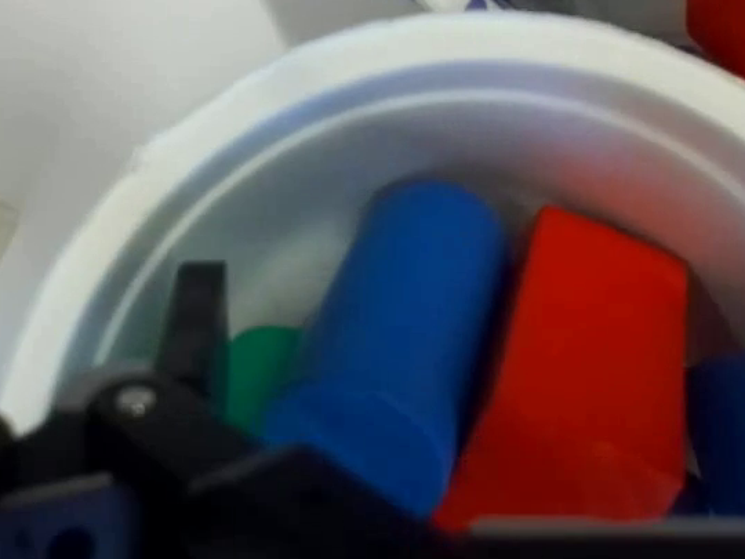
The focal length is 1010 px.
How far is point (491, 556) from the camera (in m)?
0.090
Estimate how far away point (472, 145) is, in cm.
17.4
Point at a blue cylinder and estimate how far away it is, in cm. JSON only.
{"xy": [403, 308], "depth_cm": 15.7}
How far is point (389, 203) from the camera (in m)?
0.178
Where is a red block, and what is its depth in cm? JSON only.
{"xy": [589, 348], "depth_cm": 15.8}
